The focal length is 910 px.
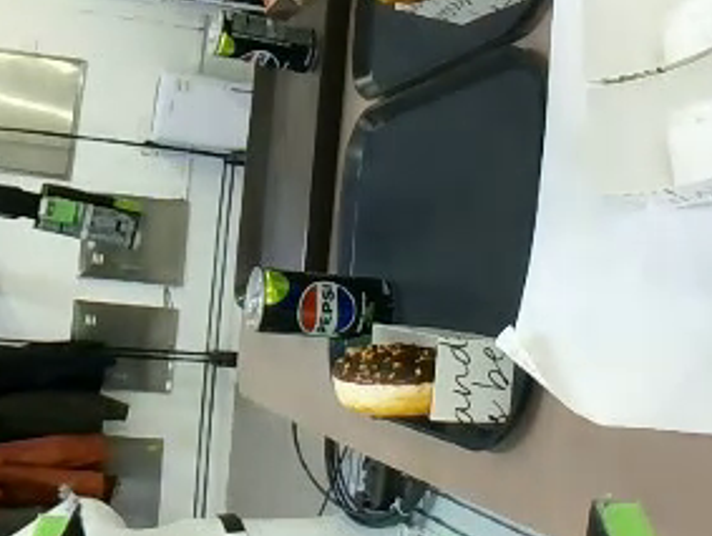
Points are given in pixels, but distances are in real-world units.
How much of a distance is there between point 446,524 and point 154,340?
101.13 inches

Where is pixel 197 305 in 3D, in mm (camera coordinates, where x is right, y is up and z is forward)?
(-598, -143, 3408)

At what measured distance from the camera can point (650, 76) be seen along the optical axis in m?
0.39

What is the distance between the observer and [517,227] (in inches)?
22.71

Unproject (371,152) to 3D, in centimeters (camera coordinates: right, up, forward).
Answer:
(1.4, 10.4, 81.6)

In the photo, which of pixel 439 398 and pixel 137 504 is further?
pixel 137 504

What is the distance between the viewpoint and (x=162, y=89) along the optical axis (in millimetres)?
3300

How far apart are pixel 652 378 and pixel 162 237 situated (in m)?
3.09

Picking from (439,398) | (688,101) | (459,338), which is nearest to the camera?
(688,101)

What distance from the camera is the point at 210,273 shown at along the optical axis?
11.217 ft

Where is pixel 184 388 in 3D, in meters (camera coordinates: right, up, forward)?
(-0.640, -0.454, 3.356)

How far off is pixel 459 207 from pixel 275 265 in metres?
0.45

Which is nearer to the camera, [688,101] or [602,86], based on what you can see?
[688,101]

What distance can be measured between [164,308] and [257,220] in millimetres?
2291

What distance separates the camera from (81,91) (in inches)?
129.10

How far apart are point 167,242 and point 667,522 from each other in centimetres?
308.5

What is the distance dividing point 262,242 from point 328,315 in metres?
0.39

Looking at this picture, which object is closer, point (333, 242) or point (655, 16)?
point (655, 16)

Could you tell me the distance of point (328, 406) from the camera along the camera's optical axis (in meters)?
0.86

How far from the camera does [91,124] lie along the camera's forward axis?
3.29 meters

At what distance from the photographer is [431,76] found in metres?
0.71

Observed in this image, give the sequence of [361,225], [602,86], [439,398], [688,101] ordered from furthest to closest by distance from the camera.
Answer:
[361,225], [439,398], [602,86], [688,101]

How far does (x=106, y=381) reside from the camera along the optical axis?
3.26m
